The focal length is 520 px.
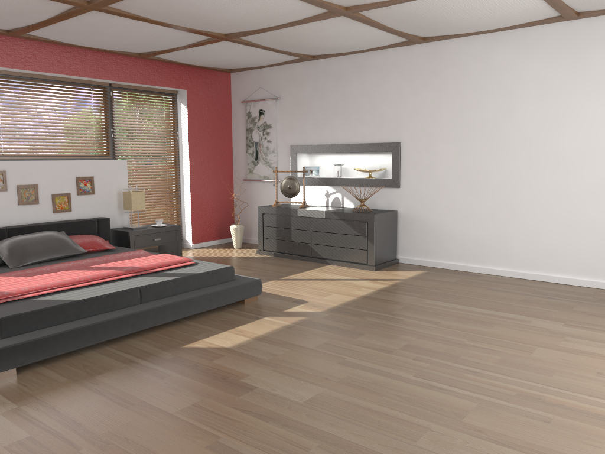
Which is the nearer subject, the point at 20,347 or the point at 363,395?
the point at 363,395

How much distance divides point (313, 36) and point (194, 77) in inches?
99.1

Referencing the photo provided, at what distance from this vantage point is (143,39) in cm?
497

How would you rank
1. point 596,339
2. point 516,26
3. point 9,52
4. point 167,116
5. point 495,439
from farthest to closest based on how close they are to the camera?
1. point 167,116
2. point 9,52
3. point 516,26
4. point 596,339
5. point 495,439

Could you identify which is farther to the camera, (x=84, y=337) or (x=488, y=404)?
(x=84, y=337)

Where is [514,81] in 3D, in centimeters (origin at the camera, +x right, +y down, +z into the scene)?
(205, -140, 505)

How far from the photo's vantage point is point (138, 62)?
20.5 ft

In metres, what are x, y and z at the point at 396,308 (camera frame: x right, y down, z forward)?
(0.75, 0.65, 4.19)

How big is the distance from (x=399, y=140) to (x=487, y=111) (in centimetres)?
101

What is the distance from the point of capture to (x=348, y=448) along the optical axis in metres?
2.17

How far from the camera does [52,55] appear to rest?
5.46m

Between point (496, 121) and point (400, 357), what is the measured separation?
305 centimetres

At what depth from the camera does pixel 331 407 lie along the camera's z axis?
8.33ft

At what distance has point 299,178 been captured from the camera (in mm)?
6818

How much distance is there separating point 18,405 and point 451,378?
2.23 meters

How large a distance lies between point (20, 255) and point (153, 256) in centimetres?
111

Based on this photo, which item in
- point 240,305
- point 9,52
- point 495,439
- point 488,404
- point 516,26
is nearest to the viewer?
point 495,439

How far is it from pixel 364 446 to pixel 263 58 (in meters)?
4.84

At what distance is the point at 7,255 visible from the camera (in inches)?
175

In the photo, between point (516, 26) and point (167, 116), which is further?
point (167, 116)

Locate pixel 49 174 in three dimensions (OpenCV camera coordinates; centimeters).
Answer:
(-262, -54, 543)

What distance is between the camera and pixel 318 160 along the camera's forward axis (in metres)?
6.93

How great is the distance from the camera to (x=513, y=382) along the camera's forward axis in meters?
2.80
